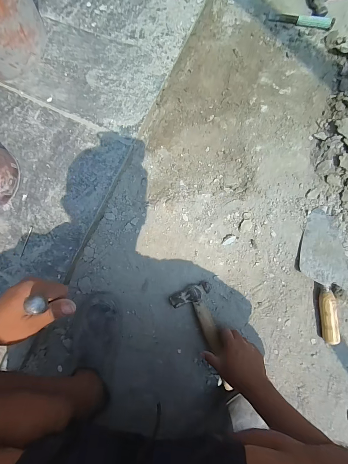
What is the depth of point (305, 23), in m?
0.608
